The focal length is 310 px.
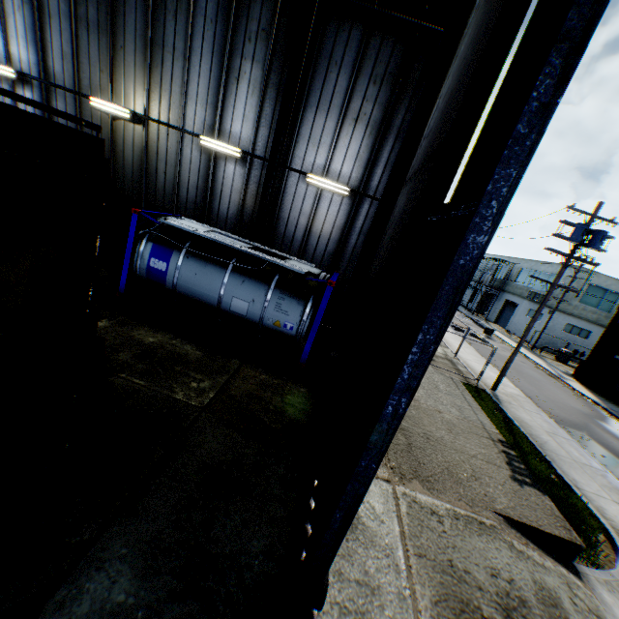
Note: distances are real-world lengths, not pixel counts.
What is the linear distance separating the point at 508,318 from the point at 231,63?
4601 centimetres

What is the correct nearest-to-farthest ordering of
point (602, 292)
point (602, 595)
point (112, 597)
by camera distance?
point (112, 597)
point (602, 595)
point (602, 292)

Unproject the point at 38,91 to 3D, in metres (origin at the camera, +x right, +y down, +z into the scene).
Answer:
(-10.74, -8.64, 12.26)

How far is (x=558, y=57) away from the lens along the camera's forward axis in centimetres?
224

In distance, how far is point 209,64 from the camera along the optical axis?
10727mm

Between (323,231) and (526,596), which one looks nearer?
(526,596)

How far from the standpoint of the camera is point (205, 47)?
1054 cm

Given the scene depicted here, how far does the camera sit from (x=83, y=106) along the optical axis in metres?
12.2

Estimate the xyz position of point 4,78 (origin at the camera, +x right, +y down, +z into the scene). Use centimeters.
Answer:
(-1213, -917, 1230)

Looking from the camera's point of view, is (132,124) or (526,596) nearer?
(526,596)

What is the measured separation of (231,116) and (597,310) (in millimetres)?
42045

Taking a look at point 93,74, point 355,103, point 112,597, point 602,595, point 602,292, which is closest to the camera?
point 112,597

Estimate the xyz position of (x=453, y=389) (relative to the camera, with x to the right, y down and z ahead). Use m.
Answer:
(6.07, 3.37, 13.07)

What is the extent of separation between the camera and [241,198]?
40.8 ft

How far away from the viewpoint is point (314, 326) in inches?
389

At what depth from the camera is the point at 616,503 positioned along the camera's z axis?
9852 millimetres

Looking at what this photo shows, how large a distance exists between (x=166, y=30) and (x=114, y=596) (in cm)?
1479

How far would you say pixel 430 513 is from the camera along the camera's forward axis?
615 centimetres

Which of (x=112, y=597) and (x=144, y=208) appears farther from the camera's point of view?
(x=144, y=208)

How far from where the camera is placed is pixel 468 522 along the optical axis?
6.25 m

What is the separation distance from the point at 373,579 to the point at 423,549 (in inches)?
49.6

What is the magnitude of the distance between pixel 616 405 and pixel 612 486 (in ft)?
54.9

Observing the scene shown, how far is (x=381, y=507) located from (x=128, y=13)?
1645 cm
